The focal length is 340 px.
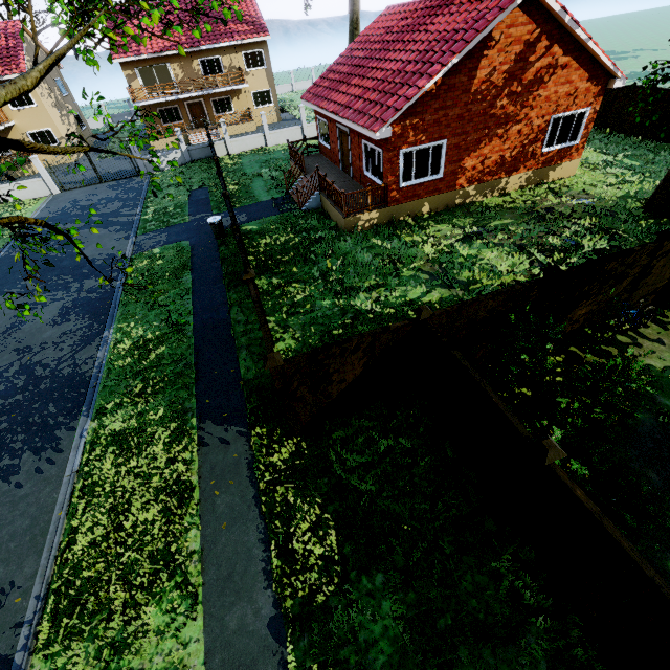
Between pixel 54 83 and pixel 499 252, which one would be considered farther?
pixel 54 83

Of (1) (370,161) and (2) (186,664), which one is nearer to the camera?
(2) (186,664)

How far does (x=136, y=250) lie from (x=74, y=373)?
313 inches

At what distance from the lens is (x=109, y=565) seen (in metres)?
6.23

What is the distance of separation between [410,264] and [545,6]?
966 centimetres

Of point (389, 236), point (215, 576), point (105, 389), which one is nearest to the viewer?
point (215, 576)

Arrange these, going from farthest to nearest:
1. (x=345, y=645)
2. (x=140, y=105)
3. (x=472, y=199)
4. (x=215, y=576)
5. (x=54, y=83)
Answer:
1. (x=54, y=83)
2. (x=140, y=105)
3. (x=472, y=199)
4. (x=215, y=576)
5. (x=345, y=645)

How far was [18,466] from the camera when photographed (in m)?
8.06

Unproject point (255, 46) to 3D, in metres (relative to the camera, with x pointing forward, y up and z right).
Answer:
(30.95, 26.65, -7.30)

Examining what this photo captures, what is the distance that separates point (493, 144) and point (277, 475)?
49.6 feet

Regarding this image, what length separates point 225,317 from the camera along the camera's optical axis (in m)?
11.3

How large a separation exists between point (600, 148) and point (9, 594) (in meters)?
28.5

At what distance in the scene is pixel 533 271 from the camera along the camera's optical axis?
36.6 feet

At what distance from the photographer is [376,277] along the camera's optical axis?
1188 centimetres

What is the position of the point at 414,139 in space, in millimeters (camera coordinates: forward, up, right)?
(12797, 7458, 3019)

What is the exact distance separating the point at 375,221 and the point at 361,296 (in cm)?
503

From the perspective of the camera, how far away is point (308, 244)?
46.0ft

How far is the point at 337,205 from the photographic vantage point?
47.3 feet

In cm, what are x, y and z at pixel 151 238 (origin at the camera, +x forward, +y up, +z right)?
(1684, 487, -924)

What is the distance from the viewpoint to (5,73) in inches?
1046

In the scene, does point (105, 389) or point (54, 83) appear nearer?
point (105, 389)

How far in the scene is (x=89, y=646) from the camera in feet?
17.8

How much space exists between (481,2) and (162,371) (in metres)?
16.7
